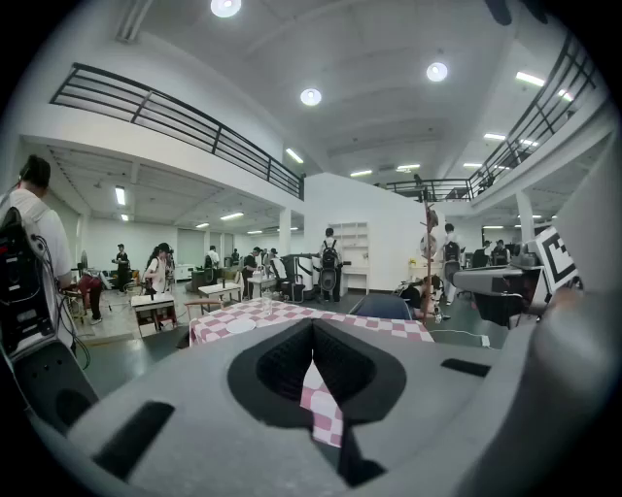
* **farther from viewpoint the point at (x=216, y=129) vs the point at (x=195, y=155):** the point at (x=216, y=129)
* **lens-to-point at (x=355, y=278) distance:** 3.9 m
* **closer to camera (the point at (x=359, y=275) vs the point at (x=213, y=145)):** the point at (x=213, y=145)
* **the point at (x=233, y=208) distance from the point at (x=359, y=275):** 4.3 m
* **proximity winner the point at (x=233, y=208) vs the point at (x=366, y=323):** the point at (x=366, y=323)
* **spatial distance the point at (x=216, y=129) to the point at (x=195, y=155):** 0.9 m
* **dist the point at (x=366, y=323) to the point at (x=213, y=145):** 3.4 m
